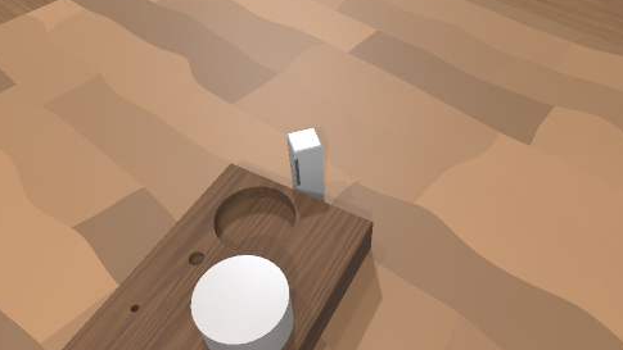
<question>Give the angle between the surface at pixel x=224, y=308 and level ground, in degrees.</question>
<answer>0°</answer>
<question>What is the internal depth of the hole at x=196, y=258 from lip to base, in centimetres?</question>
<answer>0.4 cm</answer>
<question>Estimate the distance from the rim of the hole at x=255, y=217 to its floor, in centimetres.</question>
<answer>1.1 cm</answer>
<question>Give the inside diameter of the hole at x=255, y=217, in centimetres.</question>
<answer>4.9 cm</answer>
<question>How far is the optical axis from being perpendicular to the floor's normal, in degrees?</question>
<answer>49°</answer>
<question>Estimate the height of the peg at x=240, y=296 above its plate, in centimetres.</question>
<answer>2.7 cm</answer>
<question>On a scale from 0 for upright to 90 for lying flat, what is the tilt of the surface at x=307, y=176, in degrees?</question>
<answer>0°</answer>
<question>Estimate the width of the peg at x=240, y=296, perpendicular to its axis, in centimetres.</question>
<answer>4.6 cm</answer>
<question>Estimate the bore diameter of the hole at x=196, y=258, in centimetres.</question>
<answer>0.9 cm</answer>
